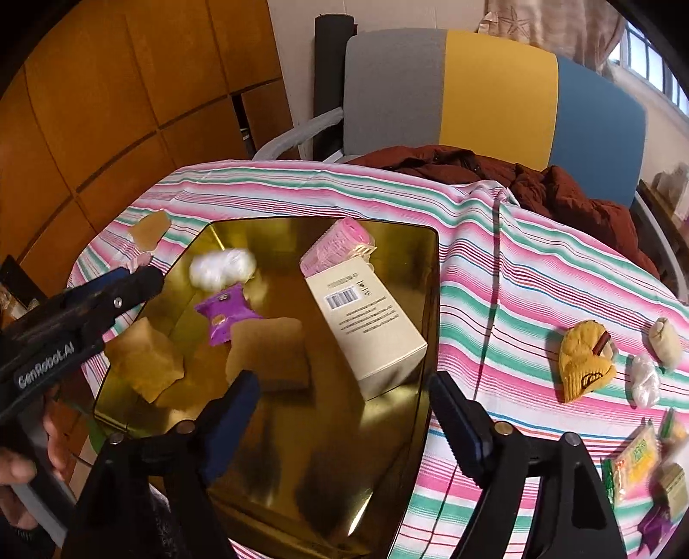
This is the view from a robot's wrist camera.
For this image, is the spot at pixel <130, 186> less than 290 millimetres away from the camera? (Y/N)

N

I'd like the distance from the camera to the spot at pixel <420, 127>. In millimetres, please.

approx. 813 millimetres

Find the real distance, not the image one, between the spot at pixel <256, 477> and the spot at pixel <166, 162>. In millimetres, please.

approx. 1090 millimetres

Along the viewing direction, how far away is the spot at pixel <200, 197>? In millimetres, please.

approx. 500 millimetres

